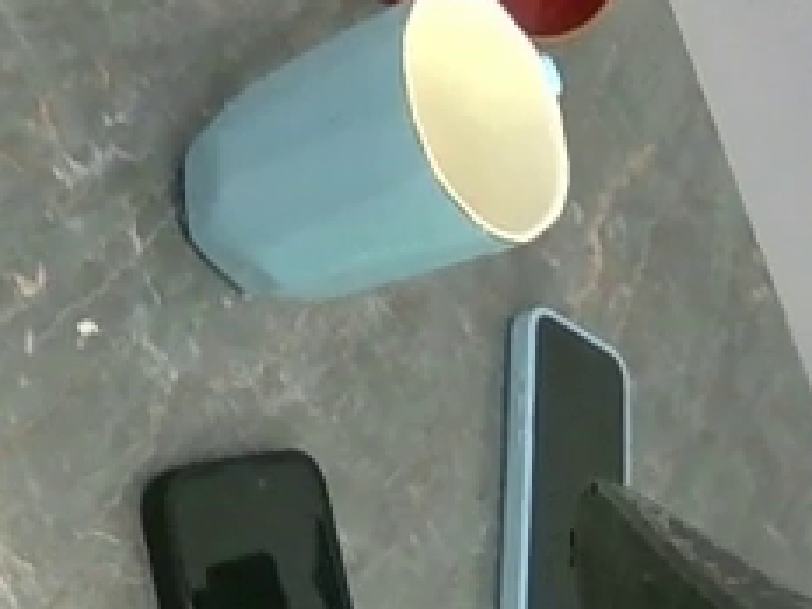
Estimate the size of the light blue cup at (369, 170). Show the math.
Actual size ≈ 12.8 cm
Edge pixels: (208, 254), (555, 74)
Size in the image = √((555 − 208)² + (254 − 74)²) = 391 px
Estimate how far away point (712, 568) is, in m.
0.115
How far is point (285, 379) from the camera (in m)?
0.490
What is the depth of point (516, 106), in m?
0.430
